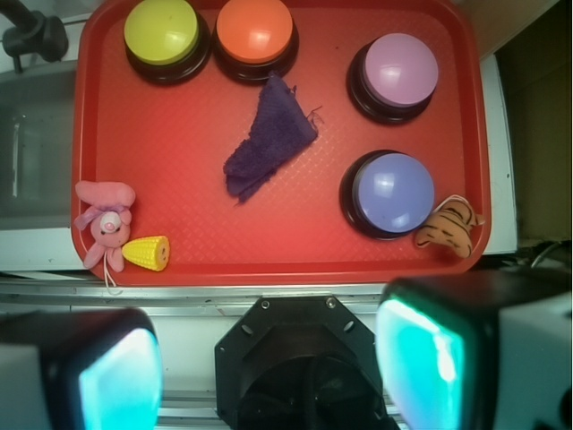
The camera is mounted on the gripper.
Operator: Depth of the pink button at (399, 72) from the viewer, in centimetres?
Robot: The pink button at (399, 72) sits about 26.2 cm away.
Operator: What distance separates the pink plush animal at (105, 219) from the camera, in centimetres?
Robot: Looks like 26.6 cm.
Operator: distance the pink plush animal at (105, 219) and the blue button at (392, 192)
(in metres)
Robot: It comes to 0.261 m.
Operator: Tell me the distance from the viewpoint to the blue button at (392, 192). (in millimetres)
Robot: Its depth is about 259 mm.
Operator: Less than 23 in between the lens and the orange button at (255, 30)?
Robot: Yep.
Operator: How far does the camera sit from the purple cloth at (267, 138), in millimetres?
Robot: Looks like 283 mm.
